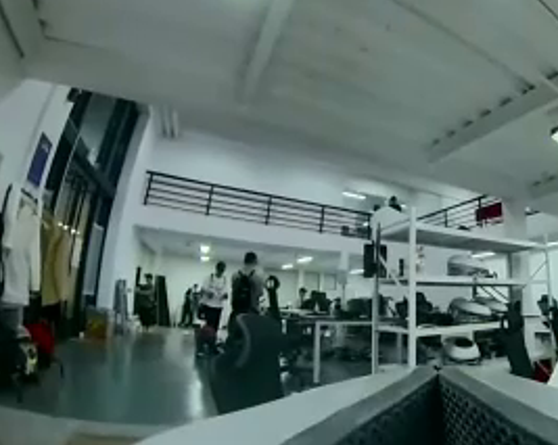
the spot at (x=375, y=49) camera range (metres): 1.81
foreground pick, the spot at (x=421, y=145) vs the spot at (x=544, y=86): spot at (x=544, y=86)
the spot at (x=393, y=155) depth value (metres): 2.73
